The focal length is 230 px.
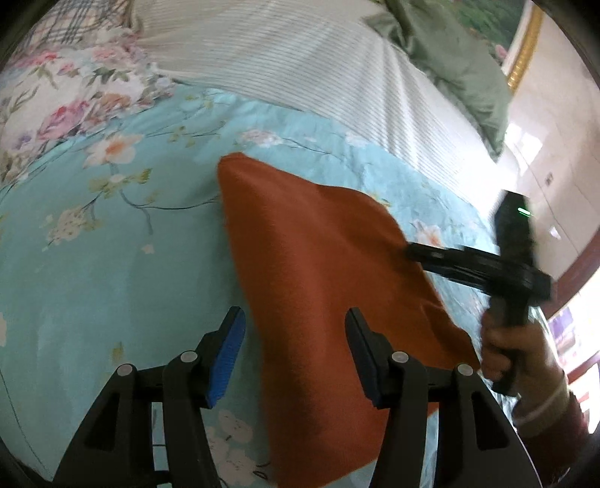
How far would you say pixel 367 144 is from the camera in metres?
0.52

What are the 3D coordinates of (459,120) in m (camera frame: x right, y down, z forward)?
(0.483, -0.376, 0.503)

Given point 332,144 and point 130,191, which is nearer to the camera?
point 130,191

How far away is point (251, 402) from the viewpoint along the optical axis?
0.13 metres

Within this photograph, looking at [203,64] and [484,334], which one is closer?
[484,334]

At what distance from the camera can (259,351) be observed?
16.1cm

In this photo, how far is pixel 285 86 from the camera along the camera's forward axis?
0.43 m

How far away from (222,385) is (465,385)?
0.290 feet

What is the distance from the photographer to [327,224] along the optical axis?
250 millimetres

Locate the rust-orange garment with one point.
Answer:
(323, 285)

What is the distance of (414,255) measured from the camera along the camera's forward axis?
9.10 inches

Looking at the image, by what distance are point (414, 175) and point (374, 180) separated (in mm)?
198

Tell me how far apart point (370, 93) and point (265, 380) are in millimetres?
576

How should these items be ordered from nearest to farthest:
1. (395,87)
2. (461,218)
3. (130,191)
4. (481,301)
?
(130,191) → (481,301) → (395,87) → (461,218)

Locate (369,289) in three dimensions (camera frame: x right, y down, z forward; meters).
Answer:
(0.071, 0.045, 0.224)

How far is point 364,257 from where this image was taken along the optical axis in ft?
0.81

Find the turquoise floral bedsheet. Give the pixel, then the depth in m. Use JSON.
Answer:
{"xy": [113, 232], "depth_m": 0.171}

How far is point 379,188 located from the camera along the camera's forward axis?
436 millimetres

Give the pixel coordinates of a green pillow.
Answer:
[450, 63]

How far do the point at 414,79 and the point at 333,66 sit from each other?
0.684 feet

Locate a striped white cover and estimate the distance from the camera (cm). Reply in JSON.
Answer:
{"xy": [300, 55], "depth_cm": 37.8}
